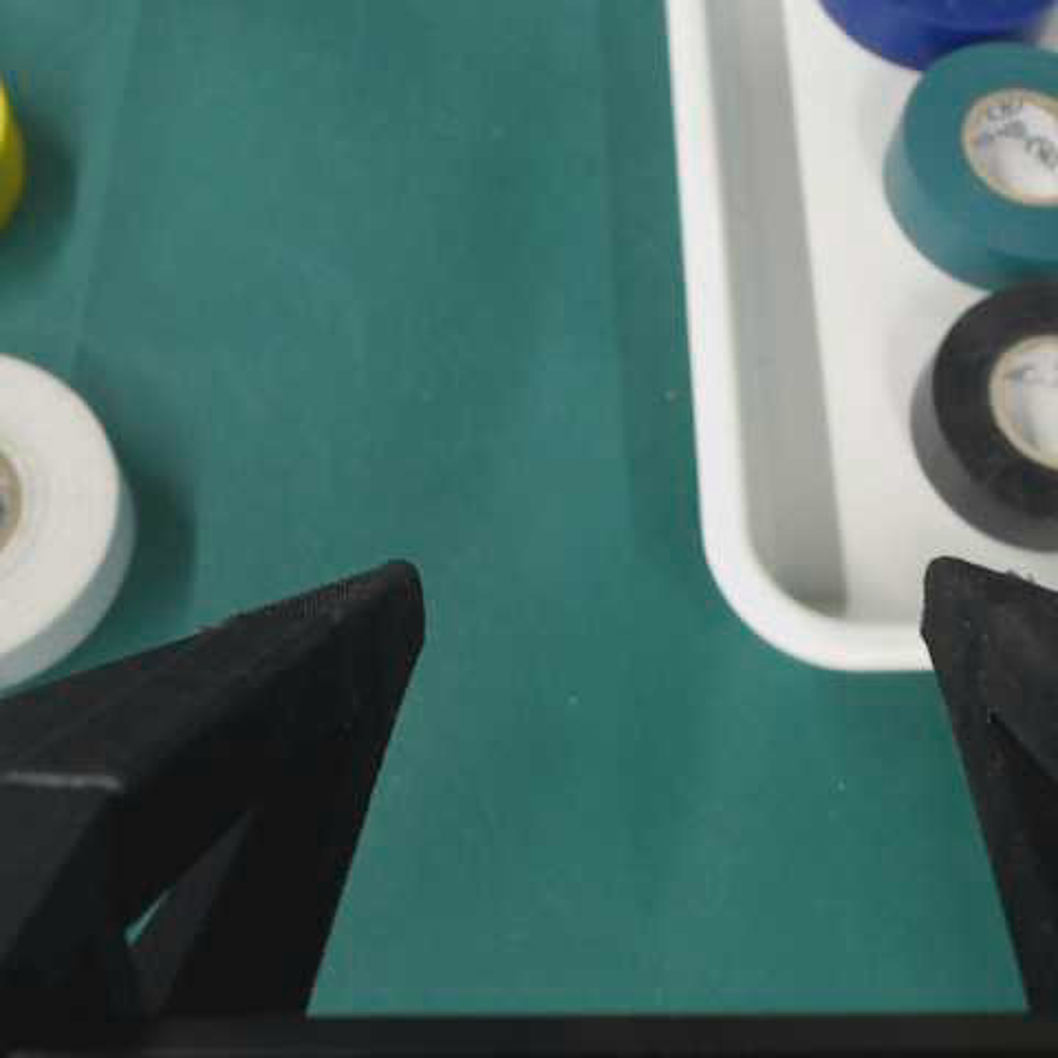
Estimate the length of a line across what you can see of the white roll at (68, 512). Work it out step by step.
Actual span ≈ 6.0 cm
Edge pixels: (68, 386), (68, 655)
Apparent span = 655 - 386 = 269 px
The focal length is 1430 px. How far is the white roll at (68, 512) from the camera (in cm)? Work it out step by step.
Depth = focal length * actual span / apparent span = 1430 * 6.0 / 269 = 31.9 cm
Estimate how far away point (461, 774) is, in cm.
31.9
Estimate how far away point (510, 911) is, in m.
0.310
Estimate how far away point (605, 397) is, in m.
0.360
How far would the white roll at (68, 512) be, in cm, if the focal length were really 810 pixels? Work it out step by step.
Depth = focal length * actual span / apparent span = 810 * 6.0 / 269 = 18.1 cm
